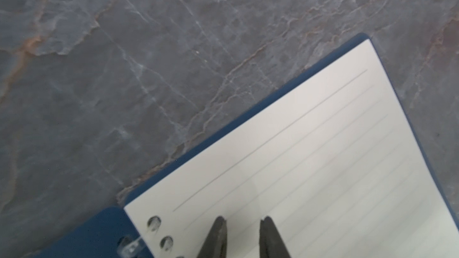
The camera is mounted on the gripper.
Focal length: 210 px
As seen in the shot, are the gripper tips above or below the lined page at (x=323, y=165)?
below

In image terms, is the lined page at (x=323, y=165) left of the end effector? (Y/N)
N

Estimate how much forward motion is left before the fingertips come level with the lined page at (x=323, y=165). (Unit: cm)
2.5

